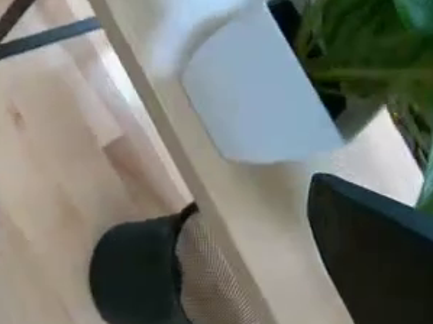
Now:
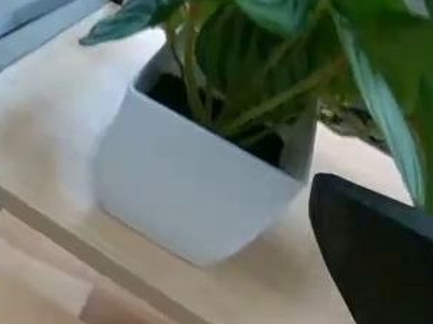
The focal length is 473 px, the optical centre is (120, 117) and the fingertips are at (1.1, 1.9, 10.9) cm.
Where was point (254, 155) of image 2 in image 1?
[323, 103]
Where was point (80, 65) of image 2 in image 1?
out of view
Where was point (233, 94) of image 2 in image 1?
[334, 50]
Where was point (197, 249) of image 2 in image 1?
[232, 145]
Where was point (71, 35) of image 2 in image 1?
out of view
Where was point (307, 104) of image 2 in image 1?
[386, 89]
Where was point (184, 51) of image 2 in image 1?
out of view
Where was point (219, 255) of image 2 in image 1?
[244, 158]
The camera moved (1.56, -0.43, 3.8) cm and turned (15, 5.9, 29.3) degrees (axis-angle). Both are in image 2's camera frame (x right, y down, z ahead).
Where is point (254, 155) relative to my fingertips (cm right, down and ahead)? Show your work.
Match in image 1: (323, 103)
Lens distortion: small, but the shift is too small to rely on once the turn is undone
Depth ≈ 19.4 cm
Right of the camera = (x - centre x) × depth / focal length = (254 - 120) × 19.4 / 473 = 5.5 cm
Down from the camera = (y - centre y) × depth / focal length = (155 - 117) × 19.4 / 473 = 1.6 cm
Offset = (right, down, depth) - fingertips = (5.5, 1.6, 19.4) - (1.1, 1.9, 10.9) = (4.4, -0.3, 8.5) cm
Is that point where the fingertips would close? no
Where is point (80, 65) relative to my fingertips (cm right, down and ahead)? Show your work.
Match in image 1: out of view, so can't triangulate
Depth ≈ 28.1 cm
Right of the camera = (x - centre x) × depth / focal length = (80 - 120) × 28.1 / 473 = -2.4 cm
Down from the camera = (y - centre y) × depth / focal length = (65 - 117) × 28.1 / 473 = -3.1 cm
Offset = (right, down, depth) - fingertips = (-2.4, -3.1, 28.1) - (1.1, 1.9, 10.9) = (-3.5, -5.0, 17.2) cm
Is that point where the fingertips would close? no
